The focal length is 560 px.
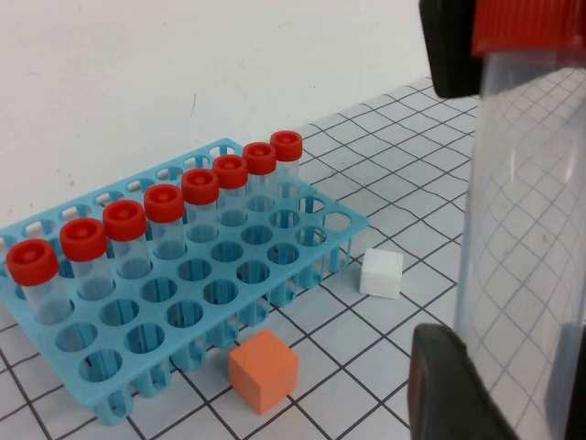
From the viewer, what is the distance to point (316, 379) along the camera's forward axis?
1.379 feet

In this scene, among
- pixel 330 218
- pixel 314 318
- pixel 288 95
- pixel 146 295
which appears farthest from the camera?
pixel 288 95

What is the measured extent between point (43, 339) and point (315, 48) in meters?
0.499

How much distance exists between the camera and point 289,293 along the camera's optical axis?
49.0cm

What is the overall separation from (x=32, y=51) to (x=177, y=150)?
0.633 feet

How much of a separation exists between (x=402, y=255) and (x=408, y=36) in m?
0.470

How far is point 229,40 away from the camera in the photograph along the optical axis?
2.048 ft

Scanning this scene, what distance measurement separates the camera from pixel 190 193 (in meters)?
0.438

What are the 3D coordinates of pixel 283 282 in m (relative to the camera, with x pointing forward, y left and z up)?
(0.457, 0.010, -0.048)

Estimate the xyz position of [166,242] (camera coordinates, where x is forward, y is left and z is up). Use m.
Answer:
(0.440, 0.102, -0.014)

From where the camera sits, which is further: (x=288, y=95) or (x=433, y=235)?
(x=288, y=95)

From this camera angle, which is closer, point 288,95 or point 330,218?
point 330,218

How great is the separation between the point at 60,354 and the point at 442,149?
20.94 inches

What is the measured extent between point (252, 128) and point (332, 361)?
1.209ft

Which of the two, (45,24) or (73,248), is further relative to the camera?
(45,24)

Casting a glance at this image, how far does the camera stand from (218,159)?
0.471 m

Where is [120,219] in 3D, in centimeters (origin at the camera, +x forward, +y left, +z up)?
(40.5, 12.7, 0.4)

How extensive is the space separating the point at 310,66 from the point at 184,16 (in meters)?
0.209

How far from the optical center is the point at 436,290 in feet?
1.664

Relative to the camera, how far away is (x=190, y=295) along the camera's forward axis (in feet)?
1.373

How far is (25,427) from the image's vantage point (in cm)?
38.2

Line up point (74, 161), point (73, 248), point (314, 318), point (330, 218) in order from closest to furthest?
point (73, 248)
point (314, 318)
point (330, 218)
point (74, 161)

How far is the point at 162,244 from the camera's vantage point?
0.441 m
